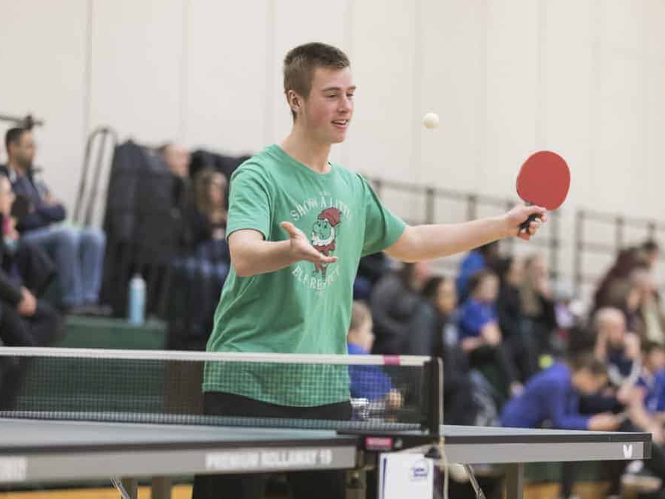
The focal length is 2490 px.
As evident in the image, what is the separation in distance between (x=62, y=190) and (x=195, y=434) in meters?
14.1

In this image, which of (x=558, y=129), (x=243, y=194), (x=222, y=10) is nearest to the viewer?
(x=243, y=194)

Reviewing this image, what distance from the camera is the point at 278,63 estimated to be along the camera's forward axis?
2303cm

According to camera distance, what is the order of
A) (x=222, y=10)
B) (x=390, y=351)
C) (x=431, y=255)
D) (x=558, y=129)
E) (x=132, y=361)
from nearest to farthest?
1. (x=431, y=255)
2. (x=132, y=361)
3. (x=390, y=351)
4. (x=222, y=10)
5. (x=558, y=129)

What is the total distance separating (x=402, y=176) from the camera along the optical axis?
2520 centimetres

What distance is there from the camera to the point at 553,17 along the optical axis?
92.2ft

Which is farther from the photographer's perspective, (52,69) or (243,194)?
(52,69)

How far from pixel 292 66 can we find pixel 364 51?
674 inches

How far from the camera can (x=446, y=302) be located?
64.0 ft

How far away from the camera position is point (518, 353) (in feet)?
71.7

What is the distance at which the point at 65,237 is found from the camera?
16.7 m

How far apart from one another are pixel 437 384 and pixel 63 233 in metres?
10.8

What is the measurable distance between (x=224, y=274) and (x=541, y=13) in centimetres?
1095

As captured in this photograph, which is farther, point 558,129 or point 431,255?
point 558,129

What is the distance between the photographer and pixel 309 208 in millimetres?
7016

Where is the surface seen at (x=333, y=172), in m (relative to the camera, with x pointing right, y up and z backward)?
(0.00, 0.23, -7.31)

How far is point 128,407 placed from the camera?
7.56 m

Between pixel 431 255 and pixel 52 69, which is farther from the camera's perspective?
pixel 52 69

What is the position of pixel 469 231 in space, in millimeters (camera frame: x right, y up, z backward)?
(429, 56, -7790)

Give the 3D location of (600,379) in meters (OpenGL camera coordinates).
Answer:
(2.02, -0.98, -18.82)

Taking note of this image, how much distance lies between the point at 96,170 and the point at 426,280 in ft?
9.25

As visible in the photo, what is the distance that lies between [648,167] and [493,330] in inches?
410

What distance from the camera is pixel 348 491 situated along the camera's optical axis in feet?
20.1
